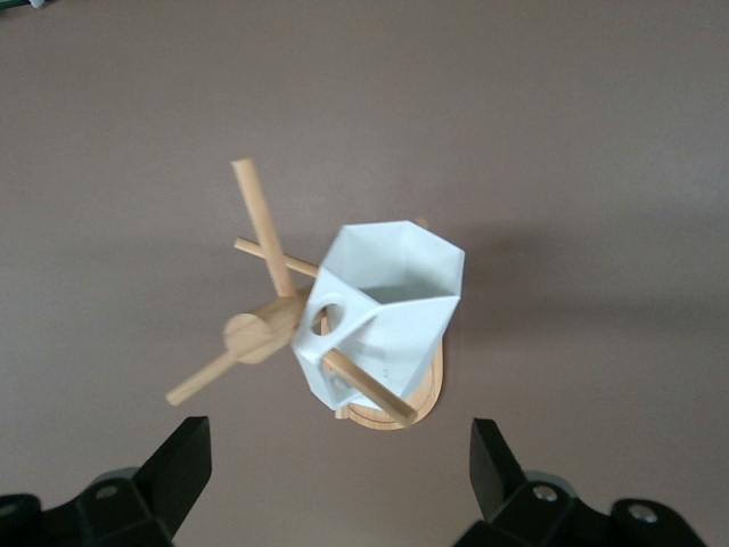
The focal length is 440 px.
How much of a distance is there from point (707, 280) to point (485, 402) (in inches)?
9.55

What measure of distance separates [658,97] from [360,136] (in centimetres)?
28.3

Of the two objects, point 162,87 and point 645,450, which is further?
point 162,87

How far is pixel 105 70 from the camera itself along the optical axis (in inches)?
21.09

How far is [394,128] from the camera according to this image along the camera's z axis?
46.1cm

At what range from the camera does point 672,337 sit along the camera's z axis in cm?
42.5

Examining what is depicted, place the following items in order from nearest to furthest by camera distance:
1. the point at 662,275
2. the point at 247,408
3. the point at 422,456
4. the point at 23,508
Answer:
the point at 23,508, the point at 662,275, the point at 422,456, the point at 247,408

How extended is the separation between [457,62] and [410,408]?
14.46 inches

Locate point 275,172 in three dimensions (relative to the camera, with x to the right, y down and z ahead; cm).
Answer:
(-10.6, -12.0, 50.1)

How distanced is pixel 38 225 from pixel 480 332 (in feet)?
1.951

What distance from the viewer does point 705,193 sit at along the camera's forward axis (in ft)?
1.316

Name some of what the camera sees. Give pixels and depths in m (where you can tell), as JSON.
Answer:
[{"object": "cup", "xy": [394, 291]}, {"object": "thin peg", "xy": [368, 384], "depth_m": 0.213}]

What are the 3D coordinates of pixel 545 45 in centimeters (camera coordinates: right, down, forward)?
(16.8, -22.2, 41.6)

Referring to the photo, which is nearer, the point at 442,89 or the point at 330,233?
the point at 442,89

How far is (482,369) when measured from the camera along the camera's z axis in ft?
1.558

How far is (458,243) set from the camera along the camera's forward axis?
0.462 metres

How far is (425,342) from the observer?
0.250m

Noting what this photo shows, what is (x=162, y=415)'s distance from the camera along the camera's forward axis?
589mm
